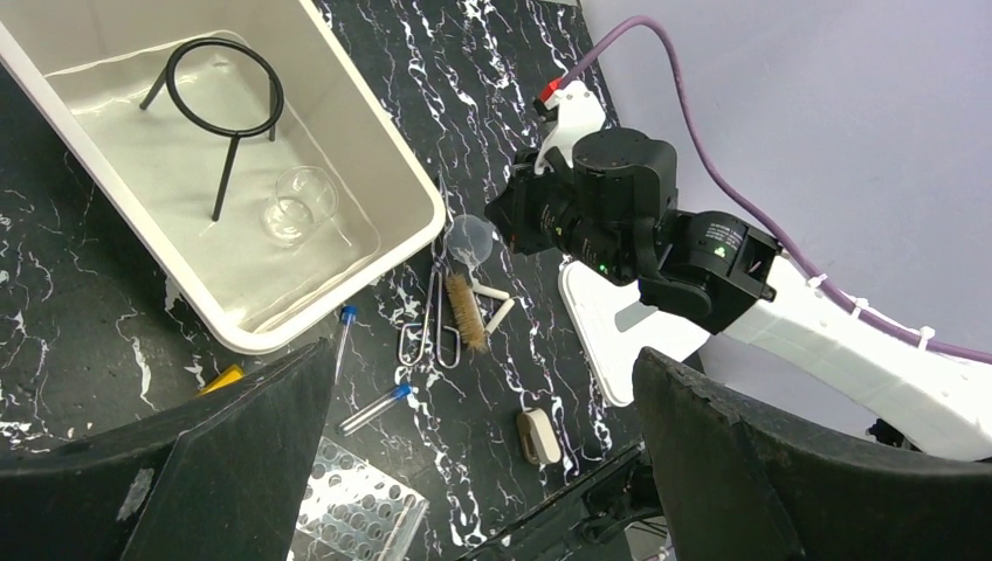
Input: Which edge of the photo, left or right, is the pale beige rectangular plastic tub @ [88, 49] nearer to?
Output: Left.
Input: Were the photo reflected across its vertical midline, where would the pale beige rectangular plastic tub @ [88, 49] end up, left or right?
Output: Right.
